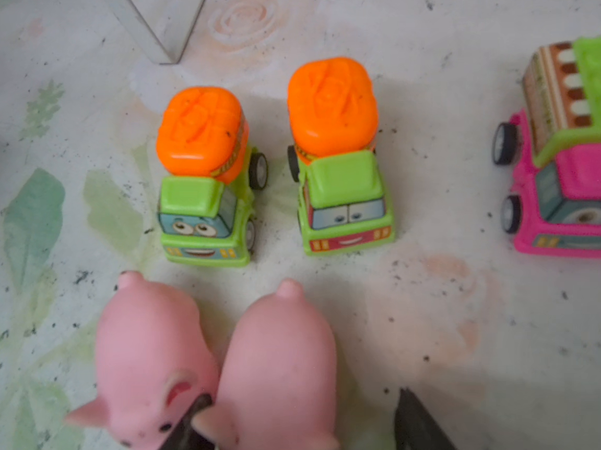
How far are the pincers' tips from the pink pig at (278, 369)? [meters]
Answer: Approximately 0.019 m.
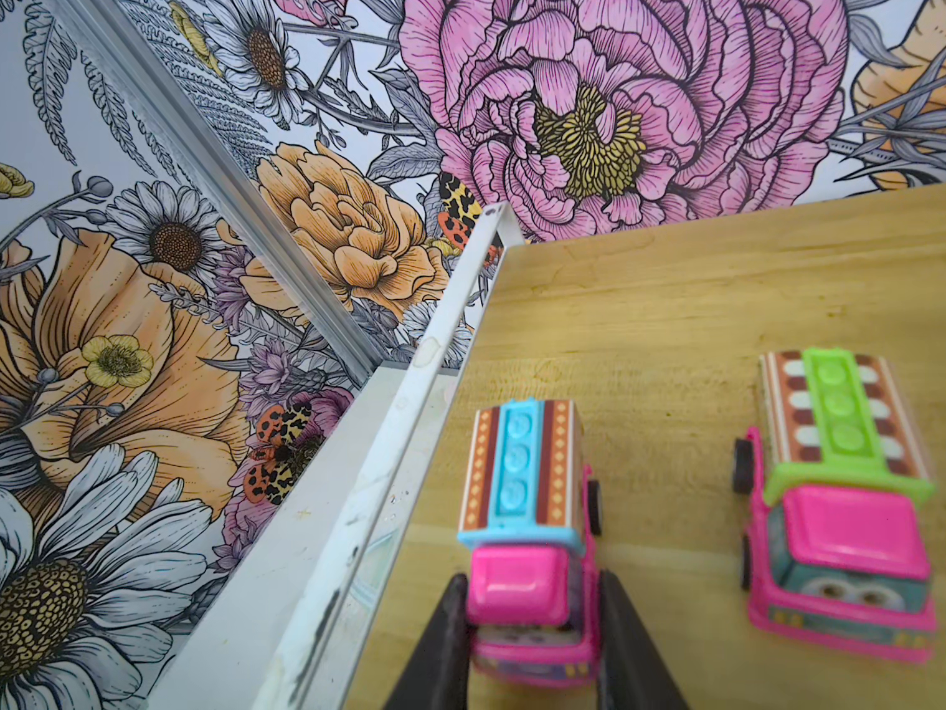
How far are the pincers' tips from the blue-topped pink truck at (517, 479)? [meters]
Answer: Approximately 0.028 m.
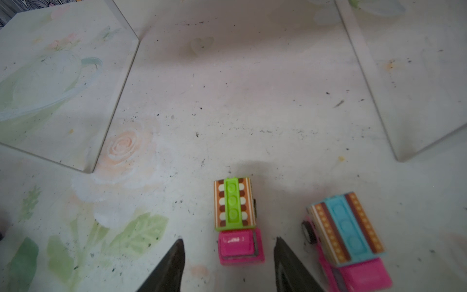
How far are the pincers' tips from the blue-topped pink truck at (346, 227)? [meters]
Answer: Approximately 0.064 m.
